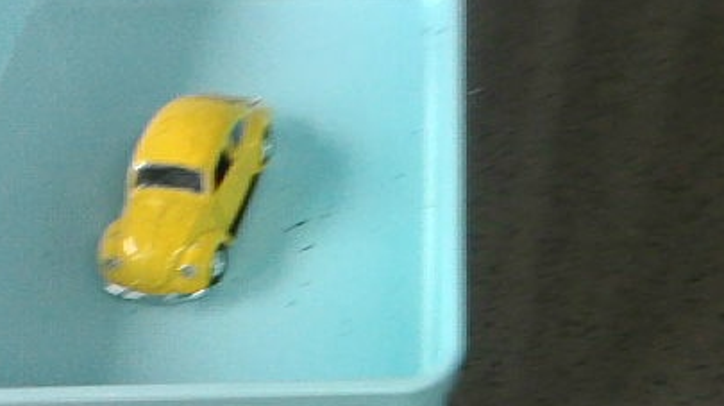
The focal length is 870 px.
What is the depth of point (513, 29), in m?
0.474
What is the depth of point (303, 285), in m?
0.365
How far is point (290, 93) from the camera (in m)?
0.437
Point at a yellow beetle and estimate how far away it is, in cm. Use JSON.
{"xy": [183, 192], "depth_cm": 34.7}
